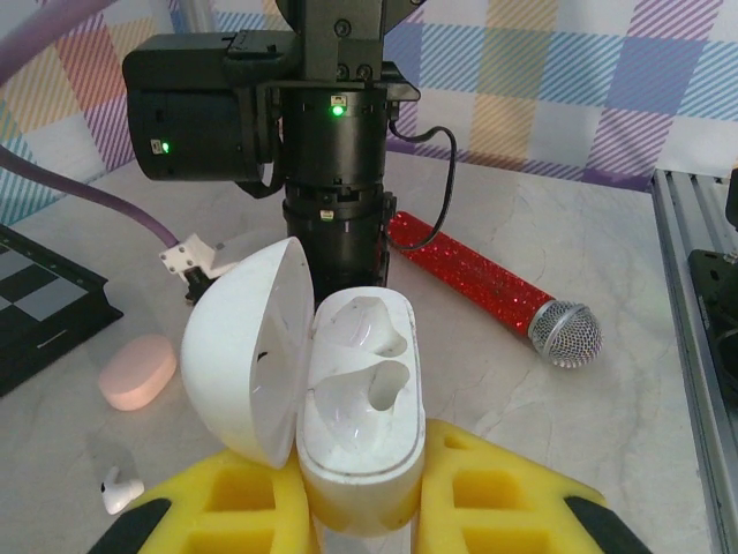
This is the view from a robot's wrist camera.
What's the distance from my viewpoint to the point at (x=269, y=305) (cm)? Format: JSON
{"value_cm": 6.8}
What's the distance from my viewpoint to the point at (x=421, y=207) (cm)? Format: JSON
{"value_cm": 55.4}
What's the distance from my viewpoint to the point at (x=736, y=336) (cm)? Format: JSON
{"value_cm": 36.6}
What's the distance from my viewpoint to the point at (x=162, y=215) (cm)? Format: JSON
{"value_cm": 54.5}
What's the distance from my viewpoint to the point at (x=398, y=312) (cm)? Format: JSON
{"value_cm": 9.0}
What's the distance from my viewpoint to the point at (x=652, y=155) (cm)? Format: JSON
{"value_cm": 62.5}
